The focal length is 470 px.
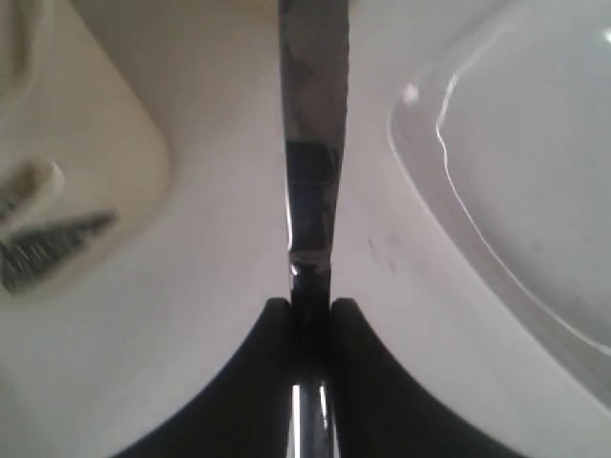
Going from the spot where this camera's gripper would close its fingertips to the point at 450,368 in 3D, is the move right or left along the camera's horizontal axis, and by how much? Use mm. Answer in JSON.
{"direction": "right", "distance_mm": 81}

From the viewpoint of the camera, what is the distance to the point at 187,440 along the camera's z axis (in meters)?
0.06

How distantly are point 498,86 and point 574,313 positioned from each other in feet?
0.50

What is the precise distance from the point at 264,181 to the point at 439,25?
0.563ft

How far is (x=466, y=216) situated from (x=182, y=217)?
0.608 feet

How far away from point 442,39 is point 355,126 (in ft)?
0.30

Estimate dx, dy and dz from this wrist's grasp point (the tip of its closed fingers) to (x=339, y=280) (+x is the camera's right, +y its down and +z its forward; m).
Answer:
(0.020, 0.013, 0.170)

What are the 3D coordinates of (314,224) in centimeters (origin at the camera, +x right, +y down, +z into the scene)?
(0.2, 0.3, 9.3)

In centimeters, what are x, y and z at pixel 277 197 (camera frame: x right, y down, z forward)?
(-1.8, -0.6, 31.3)

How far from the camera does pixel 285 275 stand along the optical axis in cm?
29.6

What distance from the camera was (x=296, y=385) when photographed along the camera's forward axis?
0.11m

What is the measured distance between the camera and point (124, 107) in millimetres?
255

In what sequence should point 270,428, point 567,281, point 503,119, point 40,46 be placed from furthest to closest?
point 503,119 → point 567,281 → point 40,46 → point 270,428

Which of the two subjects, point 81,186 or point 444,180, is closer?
point 81,186

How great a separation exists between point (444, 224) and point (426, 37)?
14.1 centimetres

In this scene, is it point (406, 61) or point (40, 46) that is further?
point (406, 61)

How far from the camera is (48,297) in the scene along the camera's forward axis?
318 millimetres

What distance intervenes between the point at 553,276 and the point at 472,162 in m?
0.08

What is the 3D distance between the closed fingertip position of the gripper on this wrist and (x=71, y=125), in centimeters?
15.6

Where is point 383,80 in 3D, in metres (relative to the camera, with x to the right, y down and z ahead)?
(0.055, -0.089, 0.330)

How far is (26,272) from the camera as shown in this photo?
0.938 ft

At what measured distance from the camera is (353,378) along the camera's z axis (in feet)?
0.27

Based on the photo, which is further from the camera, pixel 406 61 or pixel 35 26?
pixel 406 61

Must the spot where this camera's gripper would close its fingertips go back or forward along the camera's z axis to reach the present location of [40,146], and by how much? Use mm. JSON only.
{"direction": "forward", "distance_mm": 85}

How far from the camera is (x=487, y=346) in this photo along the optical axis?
0.27m

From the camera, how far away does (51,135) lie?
20.5 cm

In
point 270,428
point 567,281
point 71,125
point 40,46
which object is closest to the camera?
point 270,428
